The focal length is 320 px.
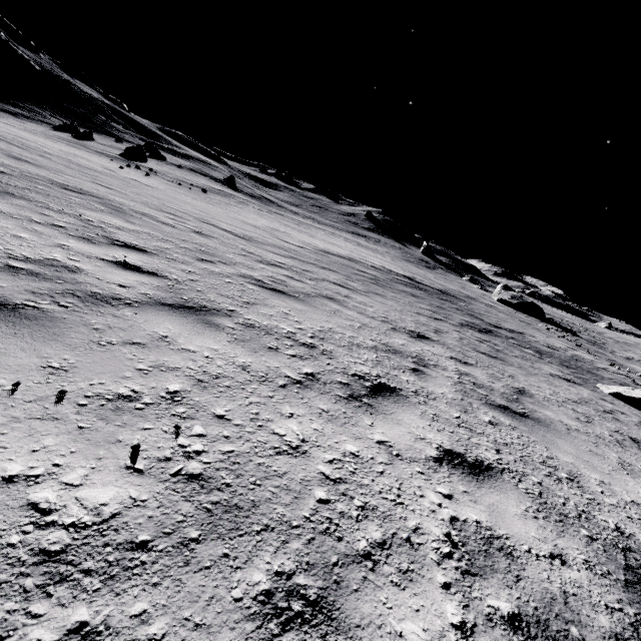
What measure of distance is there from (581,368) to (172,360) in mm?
17145

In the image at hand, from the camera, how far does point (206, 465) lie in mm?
1567

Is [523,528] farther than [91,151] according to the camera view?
No

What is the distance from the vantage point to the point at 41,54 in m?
54.0

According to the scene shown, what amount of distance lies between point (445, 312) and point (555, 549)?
12139mm

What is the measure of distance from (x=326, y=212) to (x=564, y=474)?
265 feet

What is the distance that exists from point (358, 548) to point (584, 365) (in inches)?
733

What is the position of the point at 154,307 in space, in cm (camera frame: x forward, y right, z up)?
(308, -159, 12)

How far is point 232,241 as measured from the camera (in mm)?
9320

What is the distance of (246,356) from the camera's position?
9.48 feet

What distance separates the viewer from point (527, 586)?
1629 millimetres

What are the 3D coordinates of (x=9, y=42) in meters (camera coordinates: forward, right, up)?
(44.09, -42.78, 38.24)

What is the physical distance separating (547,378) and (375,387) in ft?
24.7

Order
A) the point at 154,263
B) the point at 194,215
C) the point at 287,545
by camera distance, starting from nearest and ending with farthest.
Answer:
the point at 287,545
the point at 154,263
the point at 194,215

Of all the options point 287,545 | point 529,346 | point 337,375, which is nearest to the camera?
point 287,545

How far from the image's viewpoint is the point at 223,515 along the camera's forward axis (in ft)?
4.43

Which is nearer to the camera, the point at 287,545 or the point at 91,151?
the point at 287,545

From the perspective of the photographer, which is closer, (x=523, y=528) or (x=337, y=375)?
(x=523, y=528)

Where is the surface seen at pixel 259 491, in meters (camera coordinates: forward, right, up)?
(1.54, -0.29, -0.82)

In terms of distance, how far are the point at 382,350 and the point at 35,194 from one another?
6.42 m

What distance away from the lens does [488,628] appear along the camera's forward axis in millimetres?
1331

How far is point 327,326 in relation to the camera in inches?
194

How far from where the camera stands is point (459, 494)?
7.07 feet
